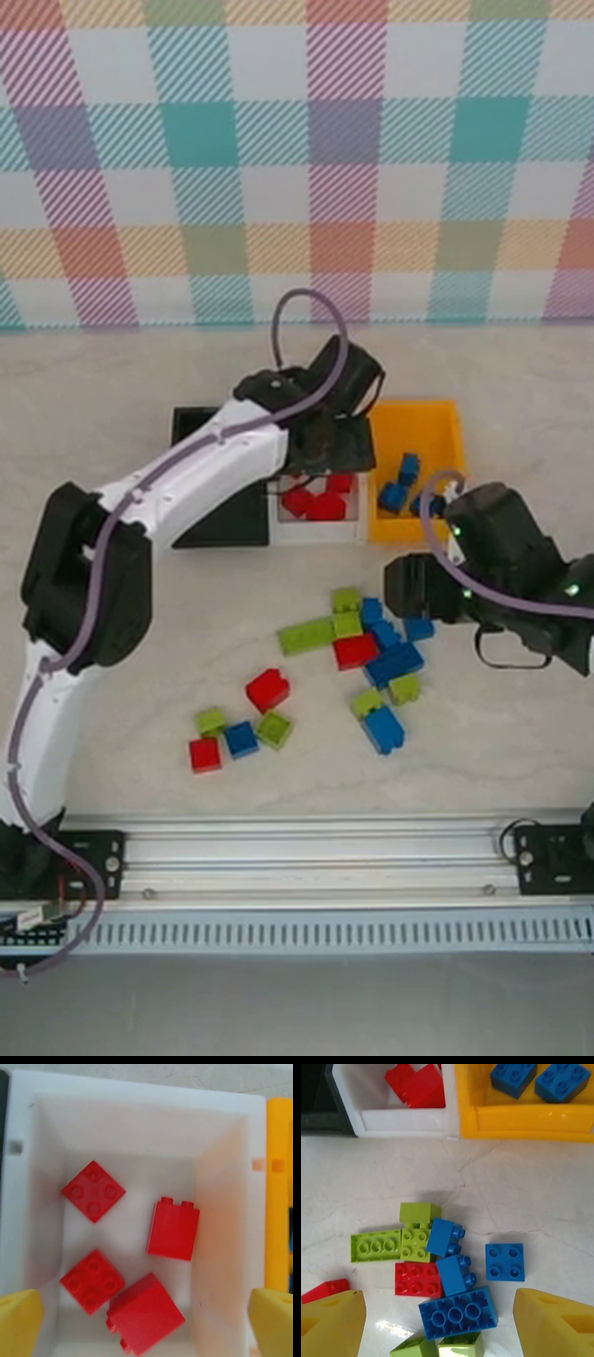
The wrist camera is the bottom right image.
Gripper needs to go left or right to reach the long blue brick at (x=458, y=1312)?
right
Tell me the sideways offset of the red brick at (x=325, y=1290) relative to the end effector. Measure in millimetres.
left 117 millimetres
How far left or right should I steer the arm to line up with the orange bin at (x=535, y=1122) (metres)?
right 0.078 metres
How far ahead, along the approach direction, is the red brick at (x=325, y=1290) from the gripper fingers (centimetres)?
11.8 centimetres
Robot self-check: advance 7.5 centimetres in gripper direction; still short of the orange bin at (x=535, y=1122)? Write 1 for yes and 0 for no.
1
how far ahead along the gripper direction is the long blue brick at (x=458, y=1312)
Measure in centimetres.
8.3 centimetres
